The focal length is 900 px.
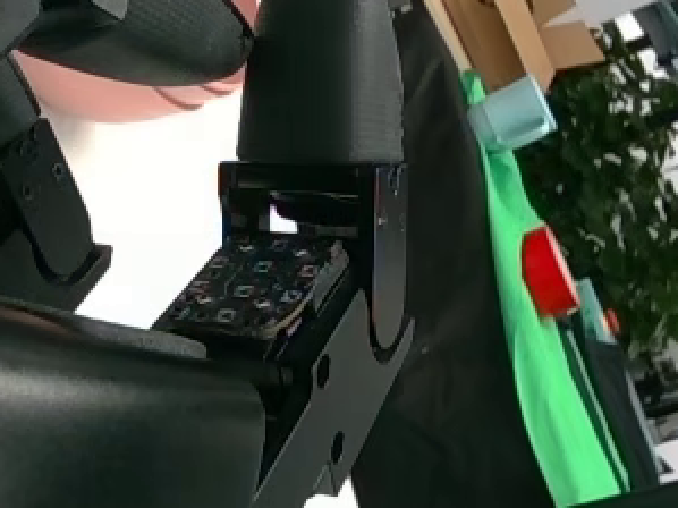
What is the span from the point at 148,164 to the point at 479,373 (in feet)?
1.67

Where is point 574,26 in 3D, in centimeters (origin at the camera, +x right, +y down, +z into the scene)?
(60.7, -59.0, 230.8)

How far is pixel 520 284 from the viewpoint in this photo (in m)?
0.93

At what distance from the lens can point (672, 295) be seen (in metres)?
3.49

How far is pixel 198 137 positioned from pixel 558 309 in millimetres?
499

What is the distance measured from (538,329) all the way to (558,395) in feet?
0.22

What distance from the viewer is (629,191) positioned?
11.640 feet

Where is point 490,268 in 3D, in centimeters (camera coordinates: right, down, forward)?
(15.3, 1.3, 92.8)

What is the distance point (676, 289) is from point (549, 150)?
708 mm

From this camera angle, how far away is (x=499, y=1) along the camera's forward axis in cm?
204.1

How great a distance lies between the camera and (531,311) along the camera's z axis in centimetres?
92.4

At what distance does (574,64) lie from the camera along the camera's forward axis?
2.26m

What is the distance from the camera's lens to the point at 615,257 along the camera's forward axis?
3.48 meters

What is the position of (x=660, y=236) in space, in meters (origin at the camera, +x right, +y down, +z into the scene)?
(1.223, -0.071, 3.491)

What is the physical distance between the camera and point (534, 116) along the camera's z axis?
1.02 metres

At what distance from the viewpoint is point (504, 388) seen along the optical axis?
34.55 inches
